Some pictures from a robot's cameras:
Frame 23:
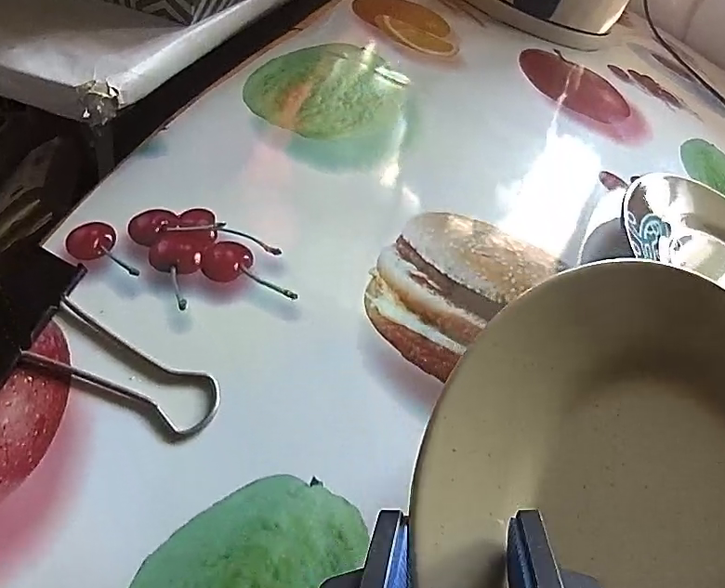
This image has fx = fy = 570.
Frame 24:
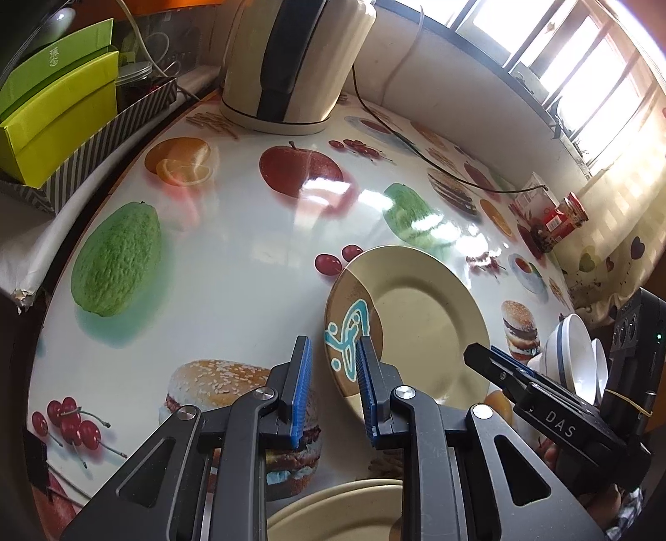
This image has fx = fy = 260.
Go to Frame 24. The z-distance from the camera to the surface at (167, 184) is 16.9 cm.
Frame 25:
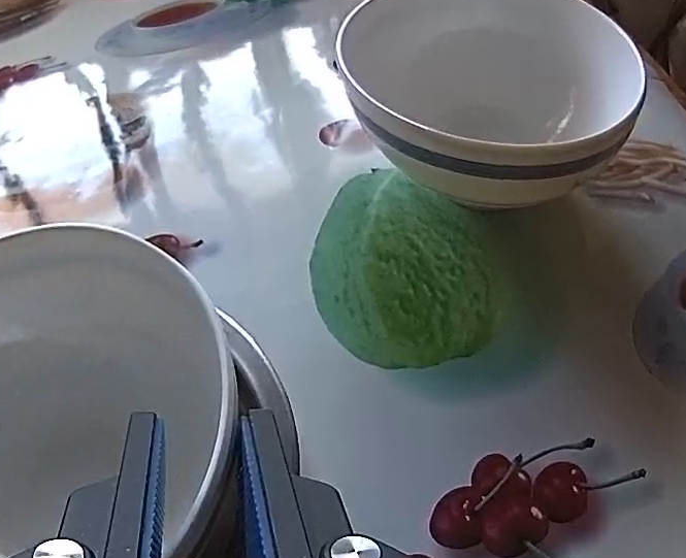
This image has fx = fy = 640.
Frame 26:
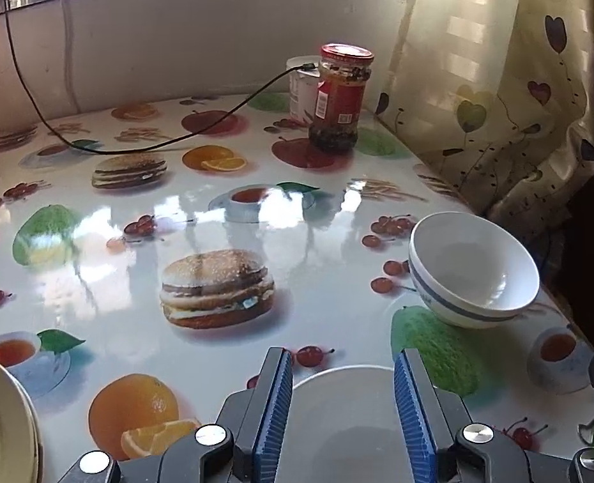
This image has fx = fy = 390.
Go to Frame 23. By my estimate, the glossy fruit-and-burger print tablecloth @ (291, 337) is 18.3 cm from the camera.
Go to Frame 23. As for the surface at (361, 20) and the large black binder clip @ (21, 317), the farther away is the surface at (361, 20).
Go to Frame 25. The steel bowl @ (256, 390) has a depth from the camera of 15.6 cm.
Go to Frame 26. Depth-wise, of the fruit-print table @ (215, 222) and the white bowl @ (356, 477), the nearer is the white bowl.
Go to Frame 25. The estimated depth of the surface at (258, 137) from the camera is 28.3 cm.
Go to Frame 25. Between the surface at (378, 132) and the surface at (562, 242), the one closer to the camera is the surface at (378, 132).
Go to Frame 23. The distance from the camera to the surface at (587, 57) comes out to 39.5 cm.
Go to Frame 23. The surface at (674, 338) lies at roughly 14.6 cm from the camera.
